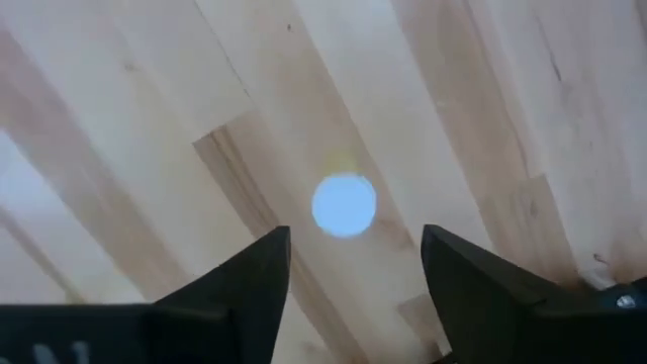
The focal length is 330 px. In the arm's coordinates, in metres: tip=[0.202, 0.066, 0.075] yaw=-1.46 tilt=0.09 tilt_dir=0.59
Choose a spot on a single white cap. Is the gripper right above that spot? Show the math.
Single white cap: at (344, 205)
Spot straight below the gripper: (355, 213)
Offset right in the image ~ -0.005 m
Offset up in the image ~ 0.004 m
Image right, in the arm's axes = (cos(yaw), sin(yaw)) = (cos(-1.46), sin(-1.46)) = (0.111, -0.994)
Image up, in the arm's axes = (-sin(yaw), cos(yaw)) = (0.994, 0.111)
Move = offset right * image right + offset up * image up = -0.005 * (0.111, -0.994) + 0.004 * (0.994, 0.111) = (0.003, 0.005) m
Target = tip + move = (0.202, 0.066) + (0.003, 0.005) = (0.205, 0.071) m
Length of the move = sqrt(0.003**2 + 0.005**2) = 0.006 m
Lined up (within 0.02 m)? 0.006 < 0.02, so yes
